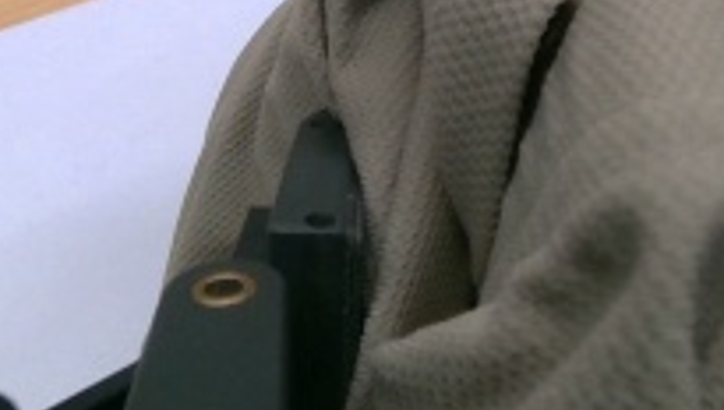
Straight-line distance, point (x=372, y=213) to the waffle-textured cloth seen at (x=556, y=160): 1 inch.
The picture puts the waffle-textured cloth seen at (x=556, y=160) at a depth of 3 inches.
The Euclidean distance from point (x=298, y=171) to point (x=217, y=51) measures 10 inches.
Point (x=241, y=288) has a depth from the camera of 3 inches.
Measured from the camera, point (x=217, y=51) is 13 inches away.
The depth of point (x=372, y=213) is 4 inches.
